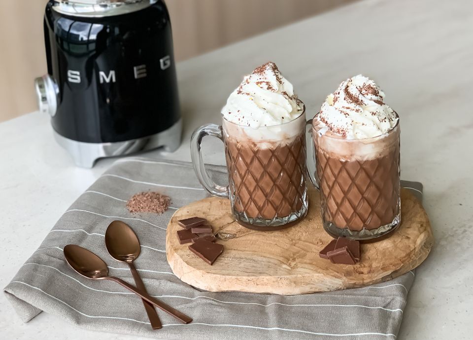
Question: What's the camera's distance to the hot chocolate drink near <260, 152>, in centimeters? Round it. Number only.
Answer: 88

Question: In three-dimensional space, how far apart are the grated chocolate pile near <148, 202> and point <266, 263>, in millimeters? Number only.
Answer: 191

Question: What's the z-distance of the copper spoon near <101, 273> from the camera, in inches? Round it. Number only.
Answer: 35

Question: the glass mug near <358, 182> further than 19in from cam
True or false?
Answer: True.

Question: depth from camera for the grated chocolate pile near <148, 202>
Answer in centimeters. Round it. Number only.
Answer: 100

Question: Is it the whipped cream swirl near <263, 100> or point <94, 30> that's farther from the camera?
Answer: point <94, 30>

